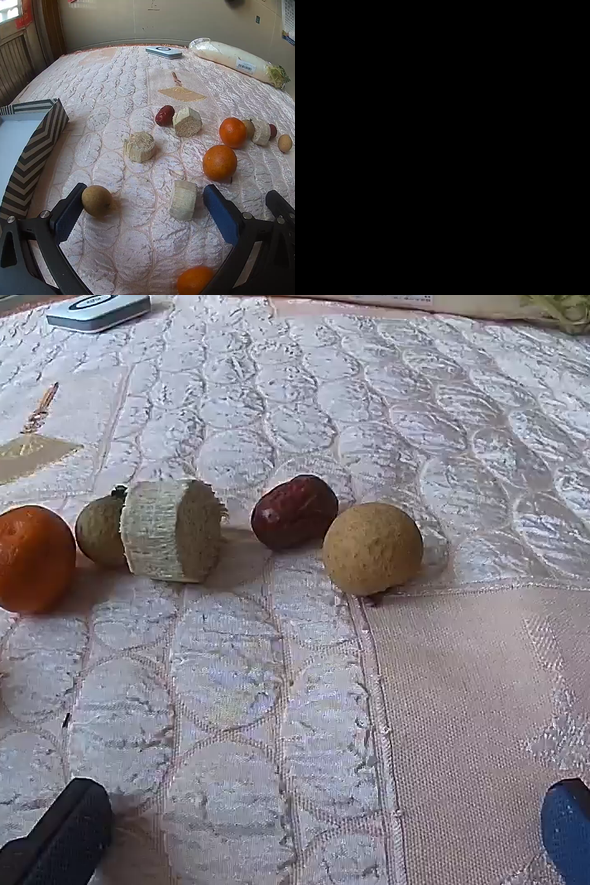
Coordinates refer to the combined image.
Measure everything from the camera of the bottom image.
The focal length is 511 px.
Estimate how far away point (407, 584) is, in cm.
15.0
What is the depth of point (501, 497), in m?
0.175
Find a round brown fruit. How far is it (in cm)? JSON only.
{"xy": [374, 549], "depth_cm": 13.3}
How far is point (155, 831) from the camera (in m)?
0.107
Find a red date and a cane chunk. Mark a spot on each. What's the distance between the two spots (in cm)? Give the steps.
Red date: pixel (295, 522), depth ≈ 15.2 cm
Cane chunk: pixel (175, 531), depth ≈ 13.3 cm
Gap across the image ≈ 3.2 cm
Depth gap = 15.2 - 13.3 = 1.9 cm
Straight-line distance = √(gap across the image² + depth gap²) = √(3.2² + 1.9²) = 3.7 cm
